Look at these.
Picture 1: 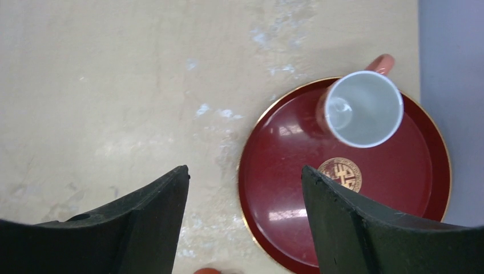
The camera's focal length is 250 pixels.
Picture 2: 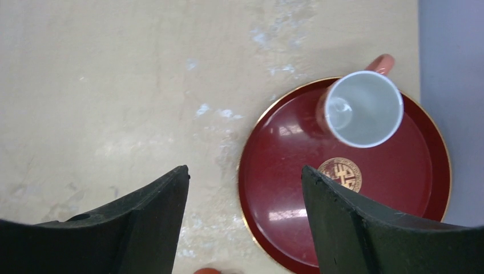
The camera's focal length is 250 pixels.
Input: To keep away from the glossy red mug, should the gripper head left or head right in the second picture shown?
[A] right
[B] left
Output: B
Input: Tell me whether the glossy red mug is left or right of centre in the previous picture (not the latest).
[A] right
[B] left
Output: A
